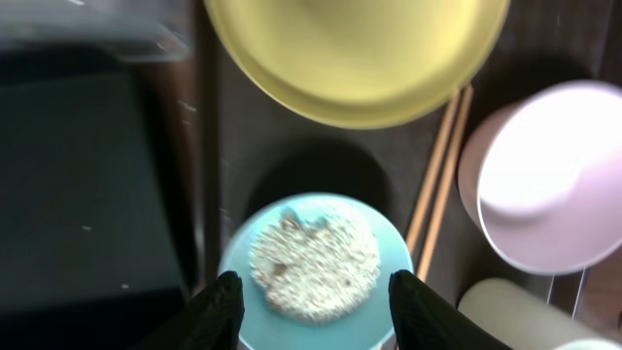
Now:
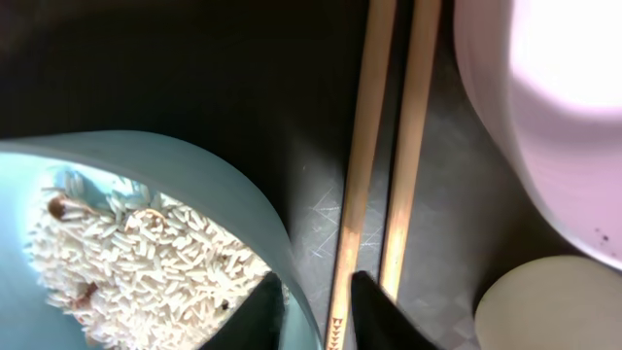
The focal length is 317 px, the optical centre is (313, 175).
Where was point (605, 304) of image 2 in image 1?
[514, 293]
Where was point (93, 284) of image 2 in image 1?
[284, 265]
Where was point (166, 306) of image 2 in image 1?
[324, 278]
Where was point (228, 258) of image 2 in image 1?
[356, 257]
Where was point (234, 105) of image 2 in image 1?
[367, 190]
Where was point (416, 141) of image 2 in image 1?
[438, 215]
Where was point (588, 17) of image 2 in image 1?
[502, 177]
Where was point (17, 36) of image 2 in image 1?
[291, 151]
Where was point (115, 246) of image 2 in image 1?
[308, 245]
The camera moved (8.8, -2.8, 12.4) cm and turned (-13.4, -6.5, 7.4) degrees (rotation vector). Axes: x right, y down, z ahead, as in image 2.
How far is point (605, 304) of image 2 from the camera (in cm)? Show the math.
Same point in image 1: (514, 293)
Lens distortion: small
Corrected for the turn = (514, 293) rotated by (13.4, 6.5, -7.4) degrees = (566, 191)
Disparity in y = 191 - 304 = -113 px
Pixels from centre = 191 - 175 = 16 px
Depth = (focal length * move down - pixels from centre * move ahead) / disparity = (317 * (-2.8) - 16 * 12.4) / (-113) = (-887.6 - 198.4) / (-113) = -1086 / (-113) = 9.6 cm
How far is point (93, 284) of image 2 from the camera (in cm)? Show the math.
Same point in image 1: (284, 265)
Lens distortion: small
Corrected for the turn = (284, 265) rotated by (13.4, 6.5, -7.4) degrees = (327, 189)
Disparity in x = 327 - 93 = 234 px
Pixels from centre = 327 - 313 = 14 px
Depth = (focal length * move right - pixels from centre * move ahead) / disparity = (317 * 8.8 - 14 * 12.4) / 234 = (2789.6 - 173.6) / 234 = 2616 / 234 = 11.2 cm
